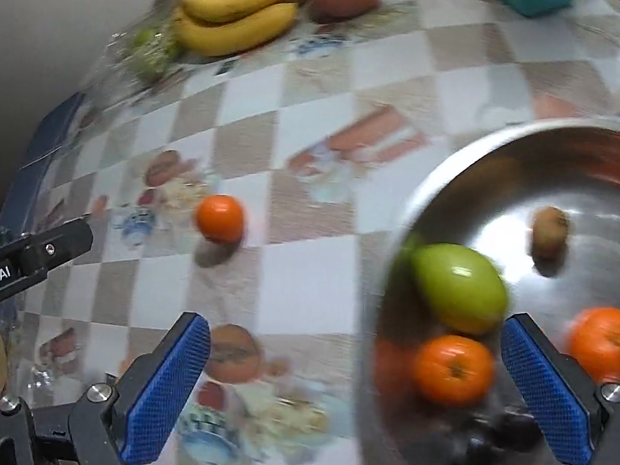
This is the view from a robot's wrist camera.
Operator: Which would need the larger protective sleeve, the longer oval green fruit at (461, 284) or the small brown round fruit at (549, 226)?
Robot: the longer oval green fruit
Operator: If a slot were just wide enough for the longer oval green fruit at (461, 284) to pass through, could the small brown round fruit at (549, 226) pass through it too?
Robot: yes
